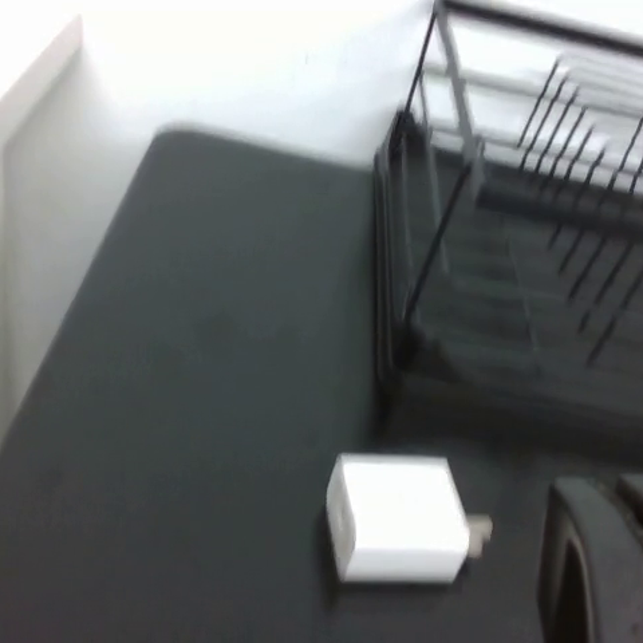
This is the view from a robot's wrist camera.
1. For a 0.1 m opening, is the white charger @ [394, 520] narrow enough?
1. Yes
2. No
1
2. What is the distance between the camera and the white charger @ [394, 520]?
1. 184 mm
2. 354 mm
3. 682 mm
2
